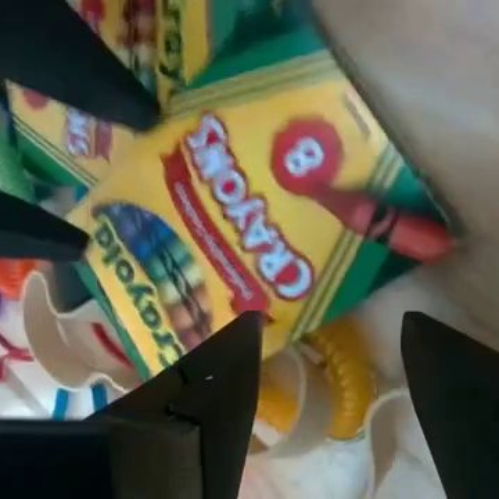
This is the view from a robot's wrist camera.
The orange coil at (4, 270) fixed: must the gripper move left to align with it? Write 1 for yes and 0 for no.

1

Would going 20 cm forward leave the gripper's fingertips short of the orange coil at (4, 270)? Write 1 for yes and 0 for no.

0

